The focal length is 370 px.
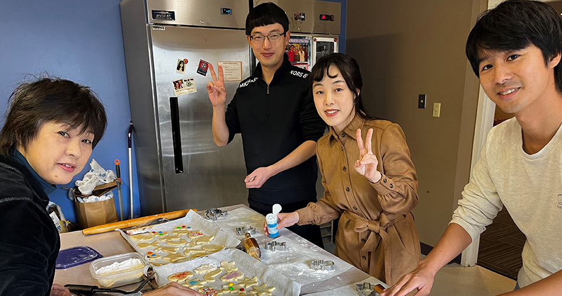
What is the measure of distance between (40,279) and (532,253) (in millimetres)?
1322

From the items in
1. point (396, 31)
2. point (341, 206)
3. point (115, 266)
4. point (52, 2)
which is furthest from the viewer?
point (396, 31)

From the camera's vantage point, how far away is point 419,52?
10.1 ft

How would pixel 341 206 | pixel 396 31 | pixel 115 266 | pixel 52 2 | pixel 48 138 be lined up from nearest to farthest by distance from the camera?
pixel 48 138
pixel 115 266
pixel 341 206
pixel 52 2
pixel 396 31

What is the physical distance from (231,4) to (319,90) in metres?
1.50

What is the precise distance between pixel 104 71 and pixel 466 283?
10.3 feet

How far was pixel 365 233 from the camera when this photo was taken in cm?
144

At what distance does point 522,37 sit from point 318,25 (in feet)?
7.62

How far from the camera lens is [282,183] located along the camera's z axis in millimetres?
1911

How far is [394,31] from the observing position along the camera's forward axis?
3270 mm

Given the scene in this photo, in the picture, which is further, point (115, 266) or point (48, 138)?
point (115, 266)

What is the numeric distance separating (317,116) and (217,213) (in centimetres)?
67

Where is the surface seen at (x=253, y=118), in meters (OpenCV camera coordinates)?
(-0.15, -0.16, 1.98)

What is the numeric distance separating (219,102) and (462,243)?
1326 mm

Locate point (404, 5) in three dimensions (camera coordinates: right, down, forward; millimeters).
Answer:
(1049, -1210, 3148)

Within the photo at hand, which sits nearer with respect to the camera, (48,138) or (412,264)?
(48,138)

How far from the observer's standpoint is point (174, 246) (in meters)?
1.46

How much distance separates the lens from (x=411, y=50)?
3150 millimetres

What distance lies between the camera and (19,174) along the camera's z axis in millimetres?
865

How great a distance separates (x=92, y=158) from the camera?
289 cm

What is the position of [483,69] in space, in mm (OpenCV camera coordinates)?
(564, -218, 1029)

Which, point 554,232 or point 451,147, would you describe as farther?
point 451,147

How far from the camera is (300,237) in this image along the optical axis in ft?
4.92
